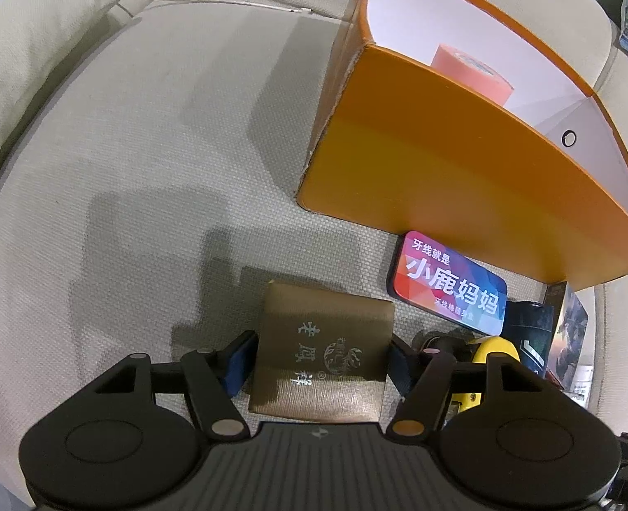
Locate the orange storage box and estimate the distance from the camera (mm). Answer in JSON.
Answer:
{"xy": [441, 175], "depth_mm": 138}

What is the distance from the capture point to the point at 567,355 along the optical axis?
189 mm

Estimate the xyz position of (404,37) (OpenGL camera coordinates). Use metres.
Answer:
(0.091, 0.227, -0.250)

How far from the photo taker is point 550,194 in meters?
0.123

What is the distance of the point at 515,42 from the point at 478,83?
0.506 ft

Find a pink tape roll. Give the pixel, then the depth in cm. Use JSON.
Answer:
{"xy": [470, 72], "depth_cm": 15.2}

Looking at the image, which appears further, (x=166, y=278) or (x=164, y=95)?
(x=164, y=95)

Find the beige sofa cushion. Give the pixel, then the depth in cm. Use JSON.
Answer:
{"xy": [132, 195], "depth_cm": 18.1}

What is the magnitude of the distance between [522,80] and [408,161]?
27.0 centimetres

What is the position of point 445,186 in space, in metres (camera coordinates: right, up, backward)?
(0.067, 0.036, -0.145)

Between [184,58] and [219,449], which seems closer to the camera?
[219,449]

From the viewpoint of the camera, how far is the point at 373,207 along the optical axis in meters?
0.180

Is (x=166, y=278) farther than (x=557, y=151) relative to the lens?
Yes

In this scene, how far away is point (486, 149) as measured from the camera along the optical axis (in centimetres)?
11.3

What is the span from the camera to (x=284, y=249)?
0.191 meters

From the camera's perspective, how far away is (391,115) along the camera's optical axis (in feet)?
0.364

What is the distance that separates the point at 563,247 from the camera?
166mm

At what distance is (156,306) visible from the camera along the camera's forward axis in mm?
163

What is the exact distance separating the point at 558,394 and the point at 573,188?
113mm

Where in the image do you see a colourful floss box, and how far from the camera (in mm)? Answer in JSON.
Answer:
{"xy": [449, 287], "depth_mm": 187}

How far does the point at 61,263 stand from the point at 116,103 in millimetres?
147
